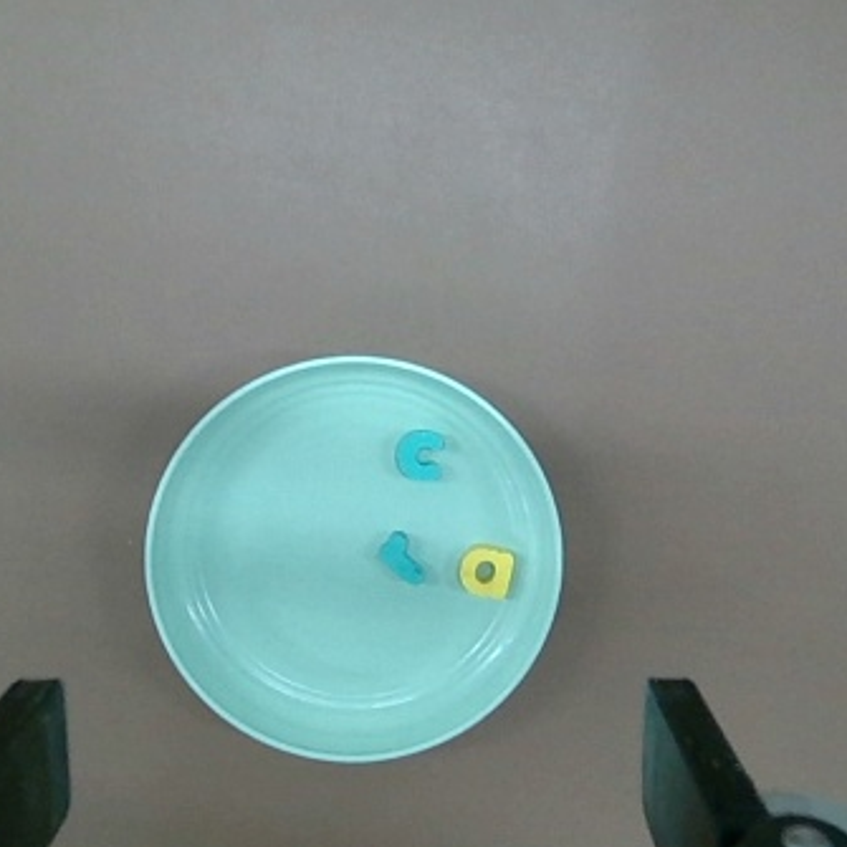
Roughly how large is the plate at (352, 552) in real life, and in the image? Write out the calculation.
Actual size ≈ 19.7 cm
Opposite edges: (145, 558), (560, 558)
Size in pixels = 560 - 145 = 415 px
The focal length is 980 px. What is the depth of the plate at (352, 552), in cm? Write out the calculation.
Depth = focal length * actual size / size in pixels = 980 * 19.7 / 415 = 46.5 cm
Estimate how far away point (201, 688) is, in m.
0.466
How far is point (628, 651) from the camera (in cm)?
49.8
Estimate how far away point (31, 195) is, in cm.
47.3
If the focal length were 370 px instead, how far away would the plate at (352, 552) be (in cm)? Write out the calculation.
Depth = focal length * actual size / size in pixels = 370 * 19.7 / 415 = 17.6 cm
